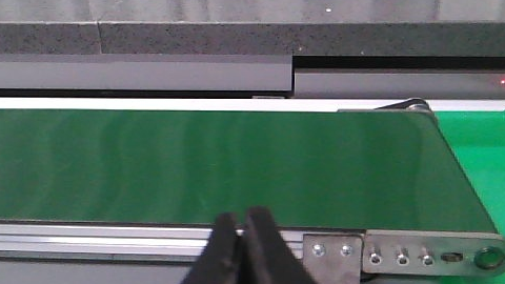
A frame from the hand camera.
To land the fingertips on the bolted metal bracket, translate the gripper 0.049 m to the right, 0.113 m down and 0.151 m forward.
